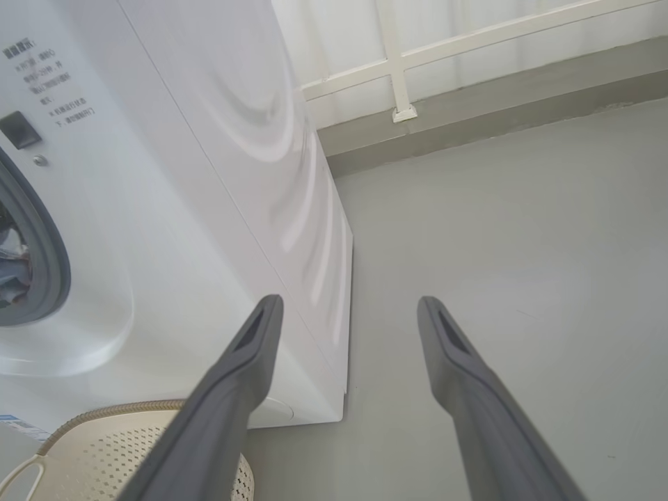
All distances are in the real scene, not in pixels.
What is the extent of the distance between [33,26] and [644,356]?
2.130 ft

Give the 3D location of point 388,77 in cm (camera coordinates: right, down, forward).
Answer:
(17.3, -54.9, 112.7)

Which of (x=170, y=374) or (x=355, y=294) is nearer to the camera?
(x=170, y=374)

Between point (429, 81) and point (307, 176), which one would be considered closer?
point (307, 176)

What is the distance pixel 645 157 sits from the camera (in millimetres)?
710

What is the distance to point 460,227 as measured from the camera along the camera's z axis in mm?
736

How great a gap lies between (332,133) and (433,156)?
385 mm

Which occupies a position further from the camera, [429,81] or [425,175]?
[429,81]

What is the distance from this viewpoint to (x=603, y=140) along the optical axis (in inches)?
32.00

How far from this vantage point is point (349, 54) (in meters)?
1.074

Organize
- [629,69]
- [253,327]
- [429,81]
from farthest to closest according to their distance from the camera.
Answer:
[429,81], [629,69], [253,327]

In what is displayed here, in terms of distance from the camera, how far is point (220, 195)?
288 millimetres

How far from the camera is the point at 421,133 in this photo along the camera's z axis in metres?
1.035

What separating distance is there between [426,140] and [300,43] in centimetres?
47.3

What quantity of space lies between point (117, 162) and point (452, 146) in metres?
0.985

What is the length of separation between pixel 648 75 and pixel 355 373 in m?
1.063

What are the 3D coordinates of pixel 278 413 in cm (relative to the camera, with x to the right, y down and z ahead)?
(-7.6, 22.1, 44.9)

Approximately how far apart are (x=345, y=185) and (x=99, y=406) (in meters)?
0.837

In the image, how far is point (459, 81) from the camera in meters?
1.160

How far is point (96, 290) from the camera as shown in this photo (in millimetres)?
343

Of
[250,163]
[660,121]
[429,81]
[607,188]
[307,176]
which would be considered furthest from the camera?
[429,81]

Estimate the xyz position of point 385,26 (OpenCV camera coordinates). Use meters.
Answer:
(0.144, -0.632, 1.004)

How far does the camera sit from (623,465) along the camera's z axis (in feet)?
1.083
